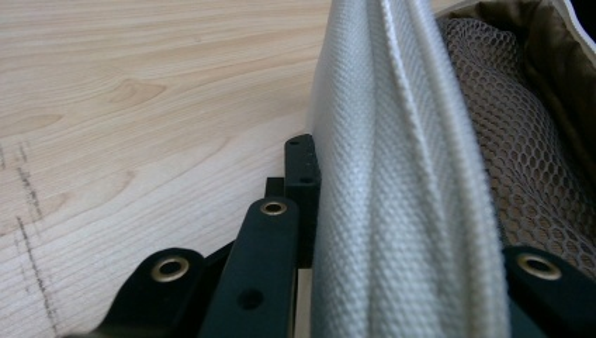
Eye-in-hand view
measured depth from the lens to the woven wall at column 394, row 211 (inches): 2.7
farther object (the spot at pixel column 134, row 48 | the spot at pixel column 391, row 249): spot at pixel column 134, row 48
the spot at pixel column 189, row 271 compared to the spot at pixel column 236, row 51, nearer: spot at pixel column 189, row 271
